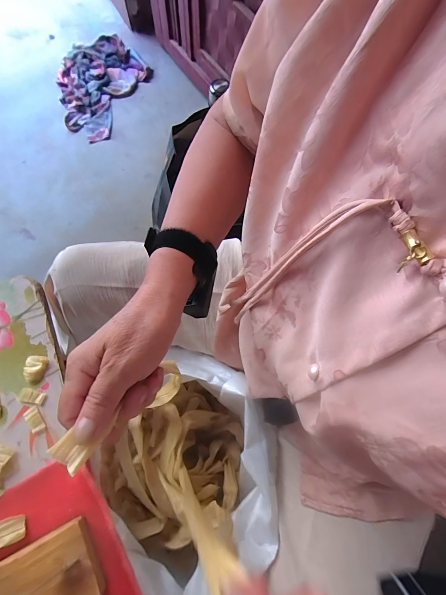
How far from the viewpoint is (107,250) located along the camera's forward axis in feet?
1.33

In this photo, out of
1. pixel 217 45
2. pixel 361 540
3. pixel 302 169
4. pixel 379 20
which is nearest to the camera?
pixel 379 20

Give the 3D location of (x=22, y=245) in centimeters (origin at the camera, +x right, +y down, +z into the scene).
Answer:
(-61.3, -15.8, 88.3)

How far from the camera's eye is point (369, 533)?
1.070 ft

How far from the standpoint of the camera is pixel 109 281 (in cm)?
39.3

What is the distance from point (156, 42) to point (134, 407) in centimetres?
156.3

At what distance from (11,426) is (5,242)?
0.80m

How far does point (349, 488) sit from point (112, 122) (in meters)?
1.25

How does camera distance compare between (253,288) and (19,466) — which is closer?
(253,288)

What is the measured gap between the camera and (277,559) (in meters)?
0.35

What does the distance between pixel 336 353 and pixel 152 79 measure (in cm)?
137.6

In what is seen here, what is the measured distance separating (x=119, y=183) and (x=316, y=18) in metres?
0.96

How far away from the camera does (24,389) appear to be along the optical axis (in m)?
0.30

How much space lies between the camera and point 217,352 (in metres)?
0.43

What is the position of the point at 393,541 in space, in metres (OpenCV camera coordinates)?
(0.189, 0.271, 0.320)

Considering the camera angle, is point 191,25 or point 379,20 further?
point 191,25

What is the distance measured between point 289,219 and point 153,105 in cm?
120.2

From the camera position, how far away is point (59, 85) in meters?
1.09

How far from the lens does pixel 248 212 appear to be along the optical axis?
227 millimetres

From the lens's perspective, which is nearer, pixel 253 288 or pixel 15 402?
pixel 253 288

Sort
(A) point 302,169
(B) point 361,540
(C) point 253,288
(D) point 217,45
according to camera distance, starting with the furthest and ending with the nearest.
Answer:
1. (D) point 217,45
2. (B) point 361,540
3. (C) point 253,288
4. (A) point 302,169

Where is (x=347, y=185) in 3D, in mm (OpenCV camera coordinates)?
(71, -64, 166)

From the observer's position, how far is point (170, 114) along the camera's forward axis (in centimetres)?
111.9
